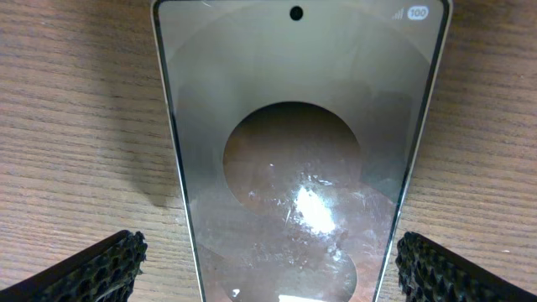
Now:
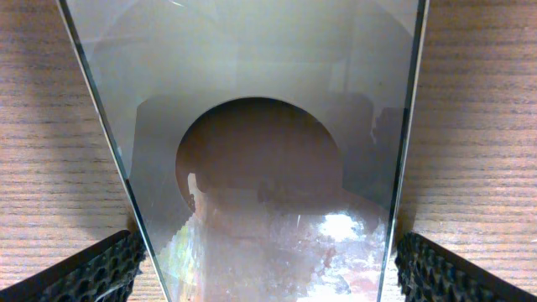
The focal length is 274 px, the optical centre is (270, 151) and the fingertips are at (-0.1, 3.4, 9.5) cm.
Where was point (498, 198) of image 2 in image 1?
[480, 211]
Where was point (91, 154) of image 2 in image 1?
[147, 129]
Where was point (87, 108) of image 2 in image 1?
[154, 90]
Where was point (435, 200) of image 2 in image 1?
[428, 206]
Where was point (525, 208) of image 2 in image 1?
[501, 222]
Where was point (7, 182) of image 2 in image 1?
[69, 142]
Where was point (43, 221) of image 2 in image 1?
[91, 181]
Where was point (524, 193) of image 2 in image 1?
[502, 209]
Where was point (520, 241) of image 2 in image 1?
[492, 250]
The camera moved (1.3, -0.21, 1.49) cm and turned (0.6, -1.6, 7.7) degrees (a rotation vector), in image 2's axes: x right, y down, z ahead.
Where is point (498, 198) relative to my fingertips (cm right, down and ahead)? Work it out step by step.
Same point in image 1: (480, 211)
Lens distortion: small
Corrected for the turn = (480, 211) rotated by (-0.6, 1.6, -7.7) degrees = (499, 185)
Parallax in y = 185 - 198 = -13 px
Pixels from centre = 185 - 151 = 34 px
Depth = (focal length × move down - pixels from centre × move ahead) / parallax = (274 × (-0.21) - 34 × 1.49) / (-13) = (-57.54 - 50.66) / (-13) = -108.2 / (-13) = 8.3 cm
Right of the camera = (x - centre x) × depth / focal length = (498 - 270) × 8.3 / 274 = 6.9 cm
Down from the camera = (y - centre y) × depth / focal length = (198 - 151) × 8.3 / 274 = 1.4 cm
Offset = (right, down, depth) - fingertips = (6.9, 1.4, 8.3) - (-0.1, 3.4, 9.5) = (7.0, -2.0, -1.2) cm
Between the fingers? no
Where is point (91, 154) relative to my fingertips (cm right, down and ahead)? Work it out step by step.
Same point in image 1: (147, 129)
Lens distortion: small
Corrected for the turn = (147, 129) rotated by (-0.6, 1.6, -7.7) degrees = (155, 148)
Parallax in x = 155 - 91 = 64 px
Pixels from centre = 155 - 270 = -115 px
Depth = (focal length × move right - pixels from centre × move ahead) / parallax = (274 × 1.3 - (-115) × 1.49) / 64 = (356.2 - (-171.35)) / 64 = 527.55 / 64 = 8.2 cm
Right of the camera = (x - centre x) × depth / focal length = (91 - 270) × 8.2 / 274 = -5.4 cm
Down from the camera = (y - centre y) × depth / focal length = (154 - 151) × 8.2 / 274 = 0.1 cm
Offset = (right, down, depth) - fingertips = (-5.4, 0.1, 8.2) - (-0.1, 3.4, 9.5) = (-5.3, -3.3, -1.3) cm
Between the fingers? no
